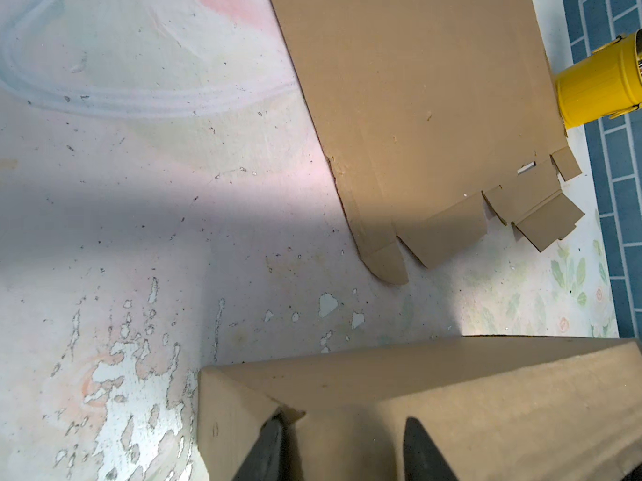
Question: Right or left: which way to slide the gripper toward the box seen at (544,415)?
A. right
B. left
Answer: A.

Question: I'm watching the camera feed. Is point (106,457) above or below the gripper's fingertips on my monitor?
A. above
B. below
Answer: B.

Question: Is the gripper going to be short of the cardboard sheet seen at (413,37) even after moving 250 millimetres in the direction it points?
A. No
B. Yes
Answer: B.

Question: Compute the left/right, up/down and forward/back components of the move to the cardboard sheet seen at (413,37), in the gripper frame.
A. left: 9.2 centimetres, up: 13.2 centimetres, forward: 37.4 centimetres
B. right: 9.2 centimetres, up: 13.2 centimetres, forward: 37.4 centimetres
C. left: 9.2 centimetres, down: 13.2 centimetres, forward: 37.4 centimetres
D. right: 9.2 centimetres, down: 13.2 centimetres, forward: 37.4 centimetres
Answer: B.

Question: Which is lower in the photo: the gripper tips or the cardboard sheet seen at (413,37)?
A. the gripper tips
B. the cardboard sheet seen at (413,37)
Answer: A.

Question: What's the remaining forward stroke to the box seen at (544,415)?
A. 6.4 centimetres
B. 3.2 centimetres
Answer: B.

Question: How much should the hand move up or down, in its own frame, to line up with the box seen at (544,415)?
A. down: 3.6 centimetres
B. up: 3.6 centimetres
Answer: A.

